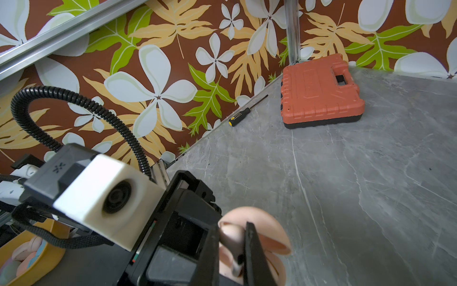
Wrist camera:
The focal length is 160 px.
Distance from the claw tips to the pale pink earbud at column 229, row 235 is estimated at 0.5 cm.
